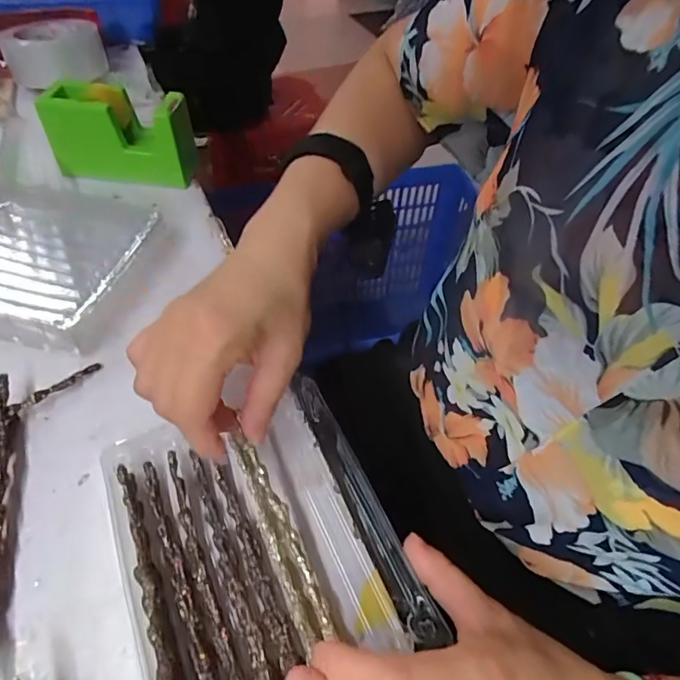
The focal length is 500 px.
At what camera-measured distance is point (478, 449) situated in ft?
1.086

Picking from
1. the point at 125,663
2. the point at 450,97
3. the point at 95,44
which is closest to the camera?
the point at 125,663

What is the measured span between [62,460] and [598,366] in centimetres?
31.5

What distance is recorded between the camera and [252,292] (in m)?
0.278

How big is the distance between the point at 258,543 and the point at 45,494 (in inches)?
5.36

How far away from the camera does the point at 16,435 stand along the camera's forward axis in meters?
0.326

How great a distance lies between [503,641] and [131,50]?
79.1cm

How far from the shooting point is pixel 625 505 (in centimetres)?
21.4

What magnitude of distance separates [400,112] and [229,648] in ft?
1.301

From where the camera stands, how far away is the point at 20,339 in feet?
1.212

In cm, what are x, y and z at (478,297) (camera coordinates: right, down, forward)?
(7.1, -2.2, 25.6)

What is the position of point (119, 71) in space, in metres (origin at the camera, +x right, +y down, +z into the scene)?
(-0.282, -0.343, 0.636)

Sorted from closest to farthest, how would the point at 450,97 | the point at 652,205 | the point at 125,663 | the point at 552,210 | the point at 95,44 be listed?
the point at 652,205 → the point at 552,210 → the point at 125,663 → the point at 450,97 → the point at 95,44

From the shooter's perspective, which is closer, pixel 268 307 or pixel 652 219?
pixel 652 219

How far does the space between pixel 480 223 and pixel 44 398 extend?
11.90 inches

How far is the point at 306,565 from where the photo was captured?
0.272m

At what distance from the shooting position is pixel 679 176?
0.614 ft

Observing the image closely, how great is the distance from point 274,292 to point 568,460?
6.88 inches

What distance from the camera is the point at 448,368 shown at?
0.309 m

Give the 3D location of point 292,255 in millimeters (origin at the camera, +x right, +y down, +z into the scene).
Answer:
(-28, -51, 299)

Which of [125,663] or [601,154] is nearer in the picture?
[601,154]

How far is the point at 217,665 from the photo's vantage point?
0.250 meters

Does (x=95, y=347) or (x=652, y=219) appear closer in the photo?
(x=652, y=219)
